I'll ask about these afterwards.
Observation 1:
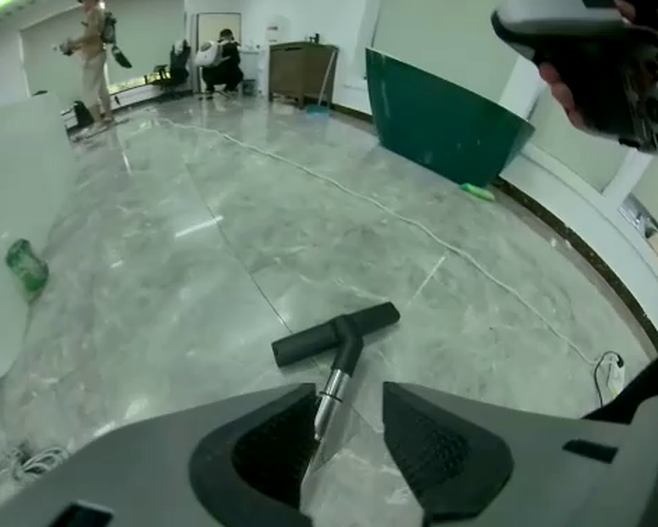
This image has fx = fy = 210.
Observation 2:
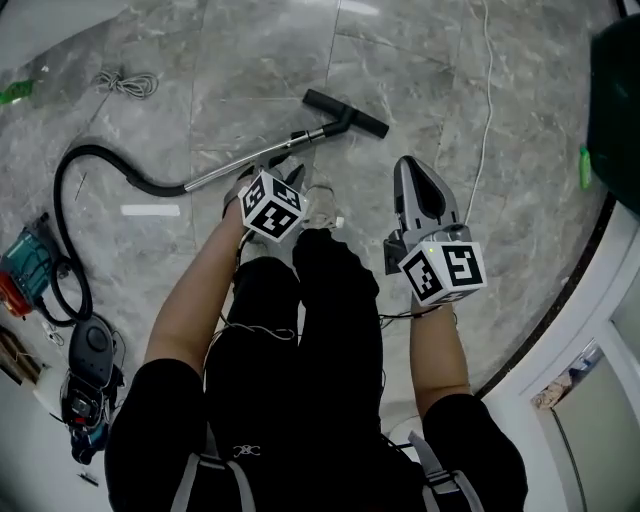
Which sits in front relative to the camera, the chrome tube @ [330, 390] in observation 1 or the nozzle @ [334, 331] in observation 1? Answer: The chrome tube is the nearer one.
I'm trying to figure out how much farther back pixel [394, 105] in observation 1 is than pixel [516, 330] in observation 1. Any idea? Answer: 69.3 cm behind.
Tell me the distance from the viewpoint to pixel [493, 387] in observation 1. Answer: About 34.0 cm from the camera.
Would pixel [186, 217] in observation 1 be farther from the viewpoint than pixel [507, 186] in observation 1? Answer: No
